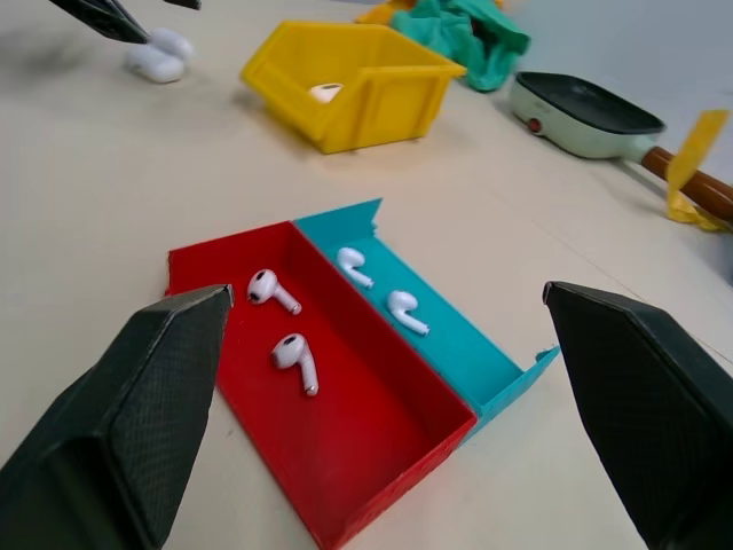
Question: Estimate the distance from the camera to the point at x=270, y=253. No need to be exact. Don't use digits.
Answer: twenty-eight centimetres

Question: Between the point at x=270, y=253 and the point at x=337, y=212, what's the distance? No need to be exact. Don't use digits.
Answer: five centimetres

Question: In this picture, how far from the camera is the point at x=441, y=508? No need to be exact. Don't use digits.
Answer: twenty centimetres

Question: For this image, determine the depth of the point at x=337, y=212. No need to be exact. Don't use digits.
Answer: thirty centimetres

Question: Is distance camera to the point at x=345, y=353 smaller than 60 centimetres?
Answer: yes

